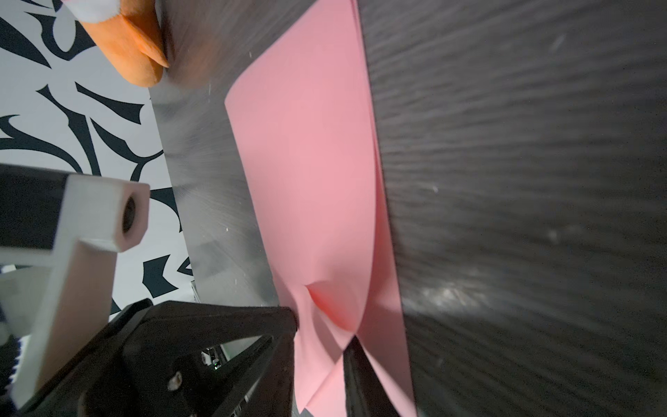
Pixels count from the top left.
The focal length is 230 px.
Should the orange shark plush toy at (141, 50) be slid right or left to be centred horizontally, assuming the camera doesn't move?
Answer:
Right
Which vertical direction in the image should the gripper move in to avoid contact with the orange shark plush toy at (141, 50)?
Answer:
Down
